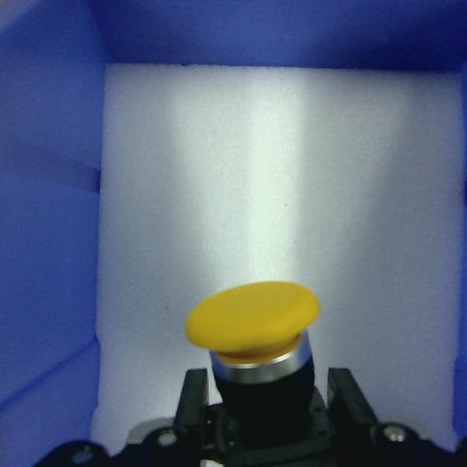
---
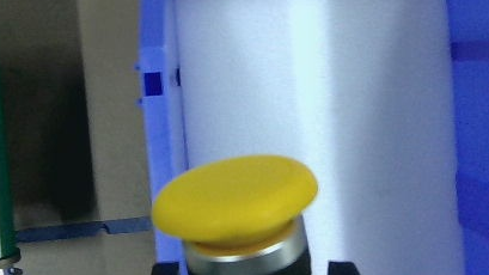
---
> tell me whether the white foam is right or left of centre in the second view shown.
Right.
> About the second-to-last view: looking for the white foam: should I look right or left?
Right.
